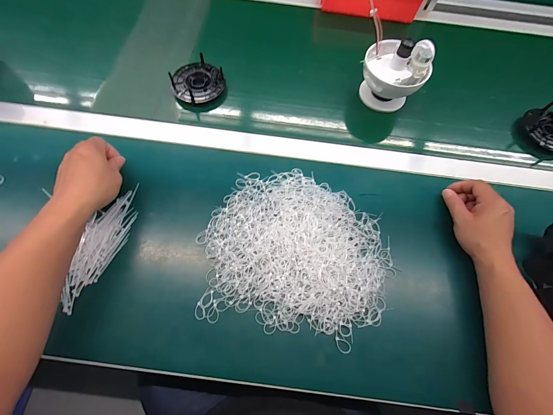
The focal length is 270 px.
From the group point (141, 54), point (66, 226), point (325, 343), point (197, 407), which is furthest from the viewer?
point (141, 54)

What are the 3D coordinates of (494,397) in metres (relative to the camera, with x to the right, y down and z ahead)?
(0.267, 0.233, 0.326)

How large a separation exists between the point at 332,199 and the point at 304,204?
0.168ft

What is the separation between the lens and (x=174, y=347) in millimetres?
349

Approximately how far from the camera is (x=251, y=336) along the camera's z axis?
35.8 cm

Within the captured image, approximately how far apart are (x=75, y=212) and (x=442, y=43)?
2.589 ft

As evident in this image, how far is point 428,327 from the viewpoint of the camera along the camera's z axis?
372mm

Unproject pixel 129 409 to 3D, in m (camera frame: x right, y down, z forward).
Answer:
(-0.291, 0.399, 0.526)

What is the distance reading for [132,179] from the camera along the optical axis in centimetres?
44.0

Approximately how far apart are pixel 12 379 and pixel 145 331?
0.126 meters

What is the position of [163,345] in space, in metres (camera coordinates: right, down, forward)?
(-0.148, 0.181, 0.348)

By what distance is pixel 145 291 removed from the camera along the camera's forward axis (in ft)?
1.233

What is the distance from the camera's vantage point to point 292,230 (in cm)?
38.7

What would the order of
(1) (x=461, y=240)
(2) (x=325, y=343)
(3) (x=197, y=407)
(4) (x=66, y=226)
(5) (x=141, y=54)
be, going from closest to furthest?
(4) (x=66, y=226)
(2) (x=325, y=343)
(1) (x=461, y=240)
(3) (x=197, y=407)
(5) (x=141, y=54)

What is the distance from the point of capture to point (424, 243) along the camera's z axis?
16.14 inches

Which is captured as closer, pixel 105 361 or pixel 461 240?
pixel 105 361

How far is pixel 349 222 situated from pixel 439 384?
9.51 inches

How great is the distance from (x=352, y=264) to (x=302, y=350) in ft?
0.443

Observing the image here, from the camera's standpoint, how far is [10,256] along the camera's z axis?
0.917ft

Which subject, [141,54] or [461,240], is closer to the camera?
[461,240]

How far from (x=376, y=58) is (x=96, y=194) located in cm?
50.3

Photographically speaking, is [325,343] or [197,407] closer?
[325,343]

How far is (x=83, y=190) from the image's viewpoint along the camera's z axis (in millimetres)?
335
